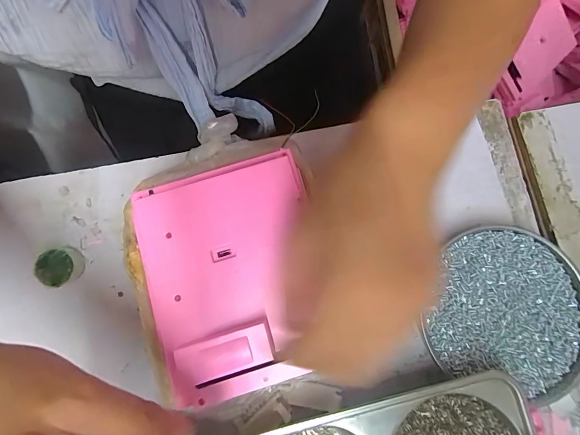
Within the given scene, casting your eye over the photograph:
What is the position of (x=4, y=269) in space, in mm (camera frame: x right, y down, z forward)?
(-250, 44, 306)

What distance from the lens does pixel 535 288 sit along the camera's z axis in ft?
0.946

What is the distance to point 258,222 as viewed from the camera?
24.6 cm

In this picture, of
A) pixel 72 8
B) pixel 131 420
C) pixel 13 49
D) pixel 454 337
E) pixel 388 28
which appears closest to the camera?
pixel 131 420

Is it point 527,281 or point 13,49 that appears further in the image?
point 527,281

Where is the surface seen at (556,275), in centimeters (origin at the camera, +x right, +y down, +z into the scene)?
(21.9, 4.6, 28.5)

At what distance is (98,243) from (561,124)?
43.0cm

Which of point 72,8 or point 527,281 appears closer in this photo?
point 72,8

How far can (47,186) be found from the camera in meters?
0.312

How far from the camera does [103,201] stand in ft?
1.021

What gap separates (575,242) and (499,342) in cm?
11.0

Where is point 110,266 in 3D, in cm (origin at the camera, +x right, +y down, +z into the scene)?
(-15.8, 4.2, 30.6)

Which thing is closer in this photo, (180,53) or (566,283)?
(180,53)

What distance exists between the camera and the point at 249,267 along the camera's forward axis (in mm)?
244

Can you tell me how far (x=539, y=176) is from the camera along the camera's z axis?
302 mm

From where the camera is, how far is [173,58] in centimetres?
24.6

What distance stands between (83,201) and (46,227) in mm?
39

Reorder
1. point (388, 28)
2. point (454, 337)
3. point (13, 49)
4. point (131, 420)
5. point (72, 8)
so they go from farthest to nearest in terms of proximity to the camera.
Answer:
point (388, 28)
point (454, 337)
point (13, 49)
point (72, 8)
point (131, 420)

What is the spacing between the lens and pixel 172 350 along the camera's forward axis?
234 mm

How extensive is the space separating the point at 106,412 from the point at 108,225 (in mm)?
189

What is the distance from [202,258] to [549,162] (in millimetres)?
308

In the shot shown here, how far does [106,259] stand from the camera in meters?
0.307

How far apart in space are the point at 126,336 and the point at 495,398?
11.30 inches
